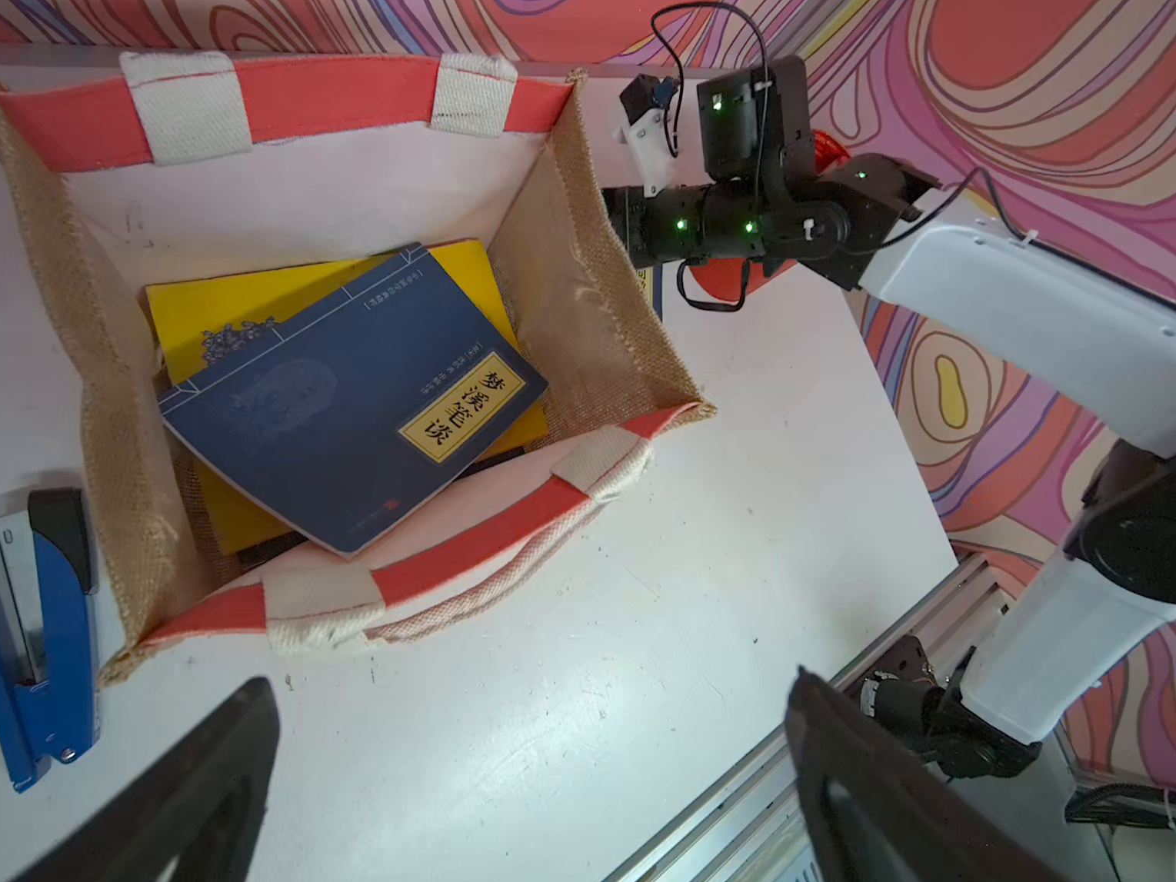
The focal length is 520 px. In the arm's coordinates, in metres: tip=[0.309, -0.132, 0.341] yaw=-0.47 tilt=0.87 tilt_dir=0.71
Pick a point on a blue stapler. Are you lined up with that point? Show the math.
Blue stapler: at (27, 625)
Spot straight below the gripper: (344, 624)
Offset right in the image: about -0.177 m
Offset up in the image: about 0.004 m
Image right, in the arm's axes = (cos(yaw), sin(yaw)) = (cos(-0.47), sin(-0.47)) = (0.892, -0.453)
Image up, in the arm's axes = (-sin(yaw), cos(yaw)) = (0.453, 0.892)
Move = offset right * image right + offset up * image up = -0.177 * (0.892, -0.453) + 0.004 * (0.453, 0.892) = (-0.156, 0.084) m
Target = tip + move = (0.309, -0.132) + (-0.156, 0.084) = (0.153, -0.048) m
Length of the move = sqrt((-0.156)^2 + 0.084^2) = 0.177 m
Lined up (within 0.02 m)? 0.177 >= 0.02, so no
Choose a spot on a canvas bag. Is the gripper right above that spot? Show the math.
Canvas bag: at (296, 98)
Spot straight below the gripper: (344, 624)
Offset right in the image: about -0.062 m
Offset up in the image: about 0.211 m
Image right, in the arm's axes = (cos(yaw), sin(yaw)) = (cos(-0.47), sin(-0.47)) = (0.892, -0.453)
Image up, in the arm's axes = (-sin(yaw), cos(yaw)) = (0.453, 0.892)
Move = offset right * image right + offset up * image up = -0.062 * (0.892, -0.453) + 0.211 * (0.453, 0.892) = (0.040, 0.216) m
Target = tip + move = (0.309, -0.132) + (0.040, 0.216) = (0.349, 0.084) m
Length of the move = sqrt(0.040^2 + 0.216^2) = 0.220 m
Lined up (within 0.02 m)? 0.220 >= 0.02, so no
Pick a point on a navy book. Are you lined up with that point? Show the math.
Navy book: at (344, 408)
Spot straight below the gripper: (344, 624)
Offset right in the image: about -0.024 m
Offset up in the image: about 0.113 m
Image right, in the arm's axes = (cos(yaw), sin(yaw)) = (cos(-0.47), sin(-0.47)) = (0.892, -0.453)
Image up, in the arm's axes = (-sin(yaw), cos(yaw)) = (0.453, 0.892)
Move = offset right * image right + offset up * image up = -0.024 * (0.892, -0.453) + 0.113 * (0.453, 0.892) = (0.030, 0.112) m
Target = tip + move = (0.309, -0.132) + (0.030, 0.112) = (0.339, -0.020) m
Length of the move = sqrt(0.030^2 + 0.112^2) = 0.116 m
Lined up (within 0.02 m)? 0.116 >= 0.02, so no
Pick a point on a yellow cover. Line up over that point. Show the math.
Yellow cover: at (232, 307)
Spot straight below the gripper: (344, 624)
Offset right in the image: about -0.089 m
Offset up in the image: about 0.168 m
Image right, in the arm's axes = (cos(yaw), sin(yaw)) = (cos(-0.47), sin(-0.47)) = (0.892, -0.453)
Image up, in the arm's axes = (-sin(yaw), cos(yaw)) = (0.453, 0.892)
Move = offset right * image right + offset up * image up = -0.089 * (0.892, -0.453) + 0.168 * (0.453, 0.892) = (-0.003, 0.190) m
Target = tip + move = (0.309, -0.132) + (-0.003, 0.190) = (0.306, 0.058) m
Length of the move = sqrt((-0.003)^2 + 0.190^2) = 0.190 m
Already lined up (within 0.02 m)? 0.190 >= 0.02, so no
